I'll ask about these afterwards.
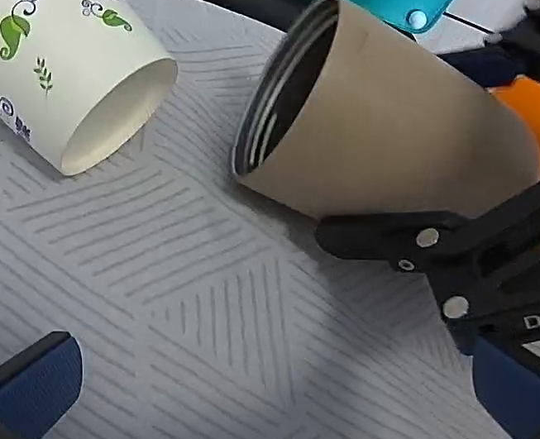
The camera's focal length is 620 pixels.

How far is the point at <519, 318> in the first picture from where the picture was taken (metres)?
Around 0.155m.
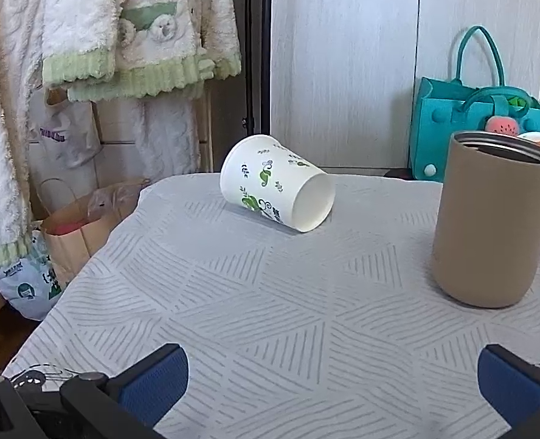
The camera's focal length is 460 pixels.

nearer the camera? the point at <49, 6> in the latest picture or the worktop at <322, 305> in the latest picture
The worktop at <322, 305> in the latest picture sits closer.
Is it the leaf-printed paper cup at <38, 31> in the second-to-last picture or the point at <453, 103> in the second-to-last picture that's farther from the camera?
The point at <453, 103> in the second-to-last picture lies farther out.
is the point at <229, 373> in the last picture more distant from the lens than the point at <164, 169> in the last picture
No
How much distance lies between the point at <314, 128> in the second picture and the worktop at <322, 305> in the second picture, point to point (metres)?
Estimated: 0.844m.
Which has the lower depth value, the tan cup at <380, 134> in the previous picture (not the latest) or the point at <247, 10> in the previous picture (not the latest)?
The tan cup at <380, 134> in the previous picture (not the latest) is nearer.
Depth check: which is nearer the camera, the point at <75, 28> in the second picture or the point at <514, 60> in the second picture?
The point at <75, 28> in the second picture, it seems.
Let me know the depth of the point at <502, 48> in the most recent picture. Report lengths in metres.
It's about 0.952m away.
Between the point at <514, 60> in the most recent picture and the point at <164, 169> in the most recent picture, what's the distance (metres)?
They're about 0.911m apart.
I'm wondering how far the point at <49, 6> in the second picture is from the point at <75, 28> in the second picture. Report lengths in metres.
Roughly 0.075m in a straight line.
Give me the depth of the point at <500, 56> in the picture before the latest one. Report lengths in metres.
0.228m, roughly.
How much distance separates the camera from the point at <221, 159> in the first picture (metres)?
It's 0.241m away.
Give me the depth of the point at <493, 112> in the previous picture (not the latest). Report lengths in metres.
It's roughly 0.214m from the lens.
